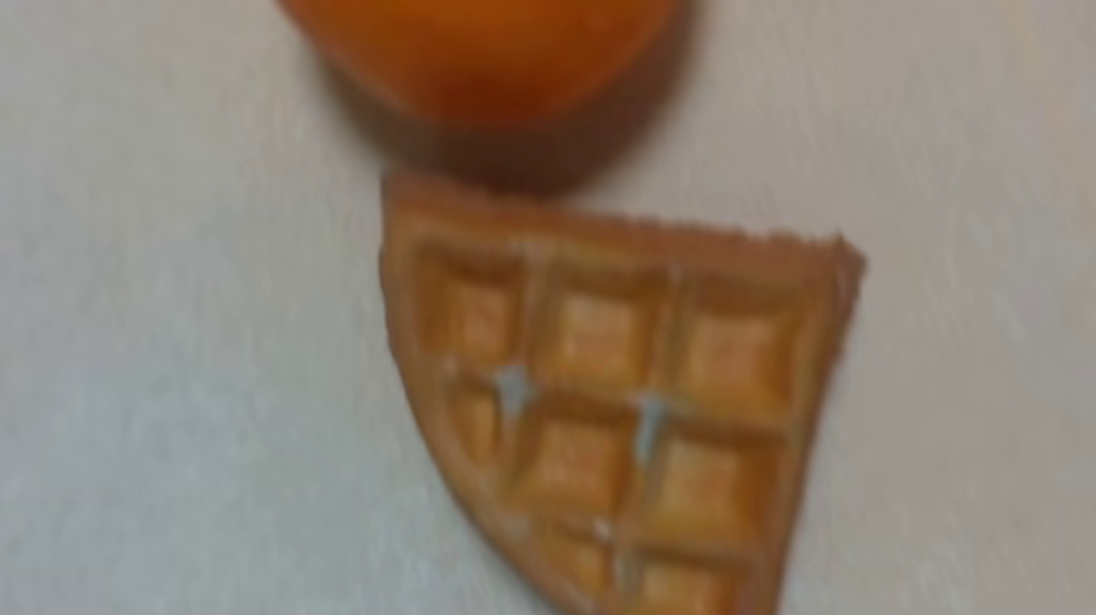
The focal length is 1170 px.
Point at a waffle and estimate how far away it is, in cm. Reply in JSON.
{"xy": [625, 467], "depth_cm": 19.5}
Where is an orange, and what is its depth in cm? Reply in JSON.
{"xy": [481, 35], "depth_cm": 16.9}
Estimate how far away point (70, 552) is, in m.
0.246
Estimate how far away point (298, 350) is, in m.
0.232
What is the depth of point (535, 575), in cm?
20.0
